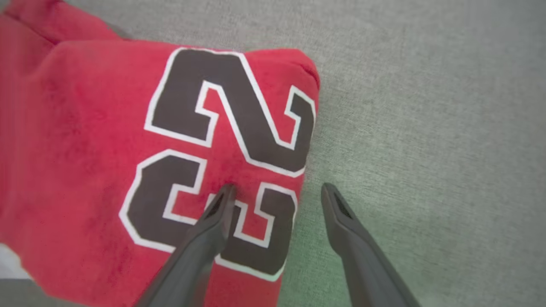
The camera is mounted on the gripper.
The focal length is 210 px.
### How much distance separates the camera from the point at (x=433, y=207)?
It's roughly 12.6 cm from the lens.

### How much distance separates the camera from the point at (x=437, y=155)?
It's roughly 13.0 cm from the lens.

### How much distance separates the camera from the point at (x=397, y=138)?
It's roughly 13.0 cm from the lens.

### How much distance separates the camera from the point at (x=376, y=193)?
It's roughly 12.6 cm from the lens.

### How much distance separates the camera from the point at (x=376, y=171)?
It's roughly 12.7 cm from the lens.

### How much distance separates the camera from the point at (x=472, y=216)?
It's roughly 12.5 cm from the lens.

